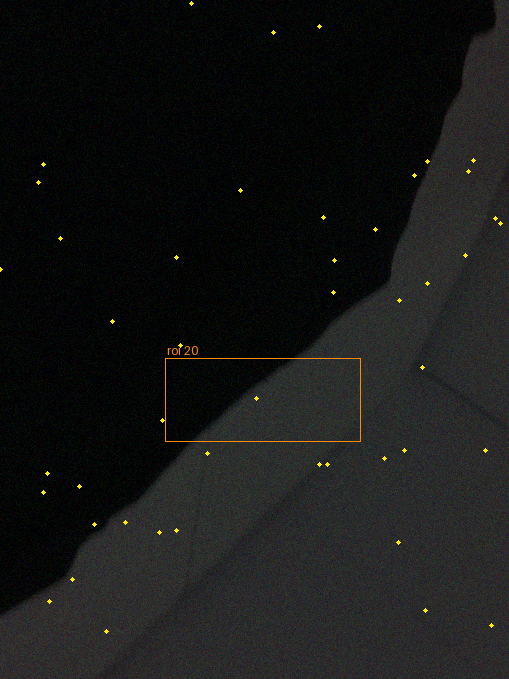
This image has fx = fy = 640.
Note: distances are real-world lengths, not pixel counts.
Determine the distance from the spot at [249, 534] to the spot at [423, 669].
~30.6 cm
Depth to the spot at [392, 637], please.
~92.7 cm
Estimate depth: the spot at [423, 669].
~90.2 cm
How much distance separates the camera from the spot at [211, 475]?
~72.0 cm
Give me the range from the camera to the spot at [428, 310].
~106.3 cm
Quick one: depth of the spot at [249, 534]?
~101.4 cm
